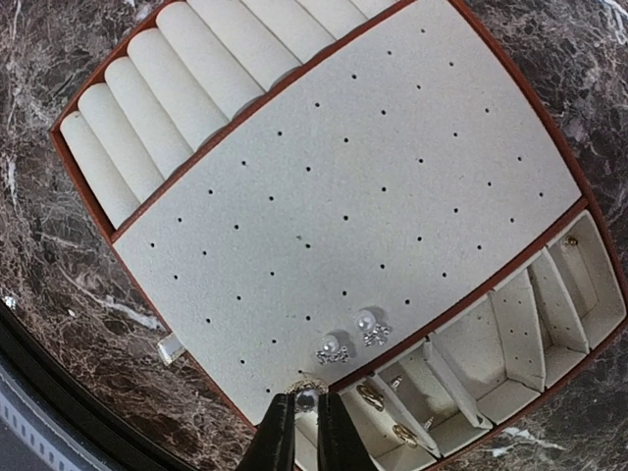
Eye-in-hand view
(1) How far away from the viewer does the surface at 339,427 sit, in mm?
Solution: 72
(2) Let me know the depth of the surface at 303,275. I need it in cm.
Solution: 10.4
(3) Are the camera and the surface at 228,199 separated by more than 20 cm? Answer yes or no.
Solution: no
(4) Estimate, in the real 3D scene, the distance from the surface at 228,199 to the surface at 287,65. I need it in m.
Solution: 0.047
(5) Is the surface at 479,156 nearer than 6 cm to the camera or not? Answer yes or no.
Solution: no
